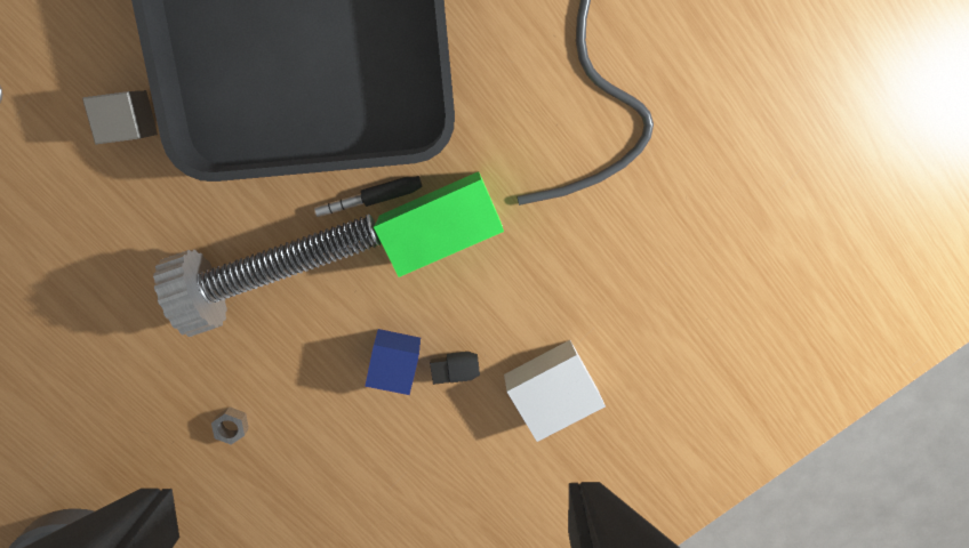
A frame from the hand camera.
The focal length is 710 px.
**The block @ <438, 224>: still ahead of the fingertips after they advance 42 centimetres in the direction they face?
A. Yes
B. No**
B

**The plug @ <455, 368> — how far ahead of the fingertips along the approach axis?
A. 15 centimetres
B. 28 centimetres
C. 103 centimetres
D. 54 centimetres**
B

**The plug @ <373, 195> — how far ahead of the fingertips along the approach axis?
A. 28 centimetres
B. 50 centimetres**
A

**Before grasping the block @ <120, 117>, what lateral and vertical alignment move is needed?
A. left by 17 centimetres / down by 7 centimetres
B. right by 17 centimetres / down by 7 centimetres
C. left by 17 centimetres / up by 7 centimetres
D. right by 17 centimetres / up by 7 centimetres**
C

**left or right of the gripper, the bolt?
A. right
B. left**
B

